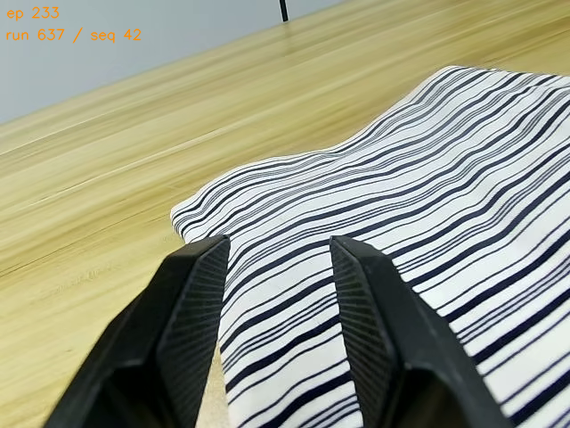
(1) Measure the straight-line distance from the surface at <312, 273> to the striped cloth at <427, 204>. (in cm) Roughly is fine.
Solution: 9
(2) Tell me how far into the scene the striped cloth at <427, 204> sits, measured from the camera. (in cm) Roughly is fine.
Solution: 17
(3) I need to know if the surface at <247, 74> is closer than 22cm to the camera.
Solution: no
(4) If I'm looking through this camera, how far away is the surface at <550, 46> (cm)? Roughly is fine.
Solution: 30
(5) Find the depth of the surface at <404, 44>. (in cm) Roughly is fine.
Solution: 40
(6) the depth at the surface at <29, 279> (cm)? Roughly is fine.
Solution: 21
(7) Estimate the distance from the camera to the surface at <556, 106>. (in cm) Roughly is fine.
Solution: 19
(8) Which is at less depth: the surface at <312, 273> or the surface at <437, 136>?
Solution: surface at <312, 273>
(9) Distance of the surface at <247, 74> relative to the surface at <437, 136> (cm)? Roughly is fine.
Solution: 38
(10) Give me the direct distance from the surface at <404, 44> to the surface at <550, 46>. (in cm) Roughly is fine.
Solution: 18
